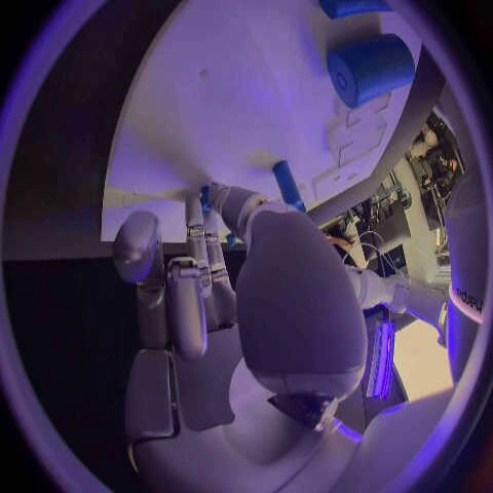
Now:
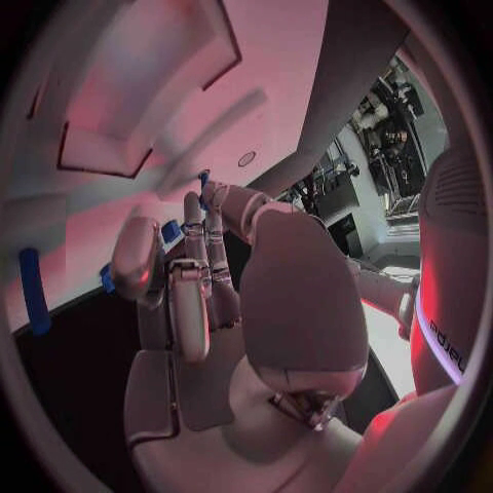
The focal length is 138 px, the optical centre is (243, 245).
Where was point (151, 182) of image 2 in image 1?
[321, 173]
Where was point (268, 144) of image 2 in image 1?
[361, 170]
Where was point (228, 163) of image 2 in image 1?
[344, 176]
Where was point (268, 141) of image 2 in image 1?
[361, 168]
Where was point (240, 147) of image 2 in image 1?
[353, 169]
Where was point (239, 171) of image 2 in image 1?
[344, 182]
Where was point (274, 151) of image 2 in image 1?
[360, 174]
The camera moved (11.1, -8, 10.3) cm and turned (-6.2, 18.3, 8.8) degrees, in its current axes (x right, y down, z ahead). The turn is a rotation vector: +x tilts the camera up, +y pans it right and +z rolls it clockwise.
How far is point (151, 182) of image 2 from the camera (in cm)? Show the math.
Same point in image 1: (321, 173)
Lens distortion: too large to triangulate
Depth by eye ≈ 8.7 cm
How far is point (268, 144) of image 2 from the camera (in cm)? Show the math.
Same point in image 1: (361, 170)
Lens distortion: too large to triangulate
Depth by eye ≈ 14.4 cm
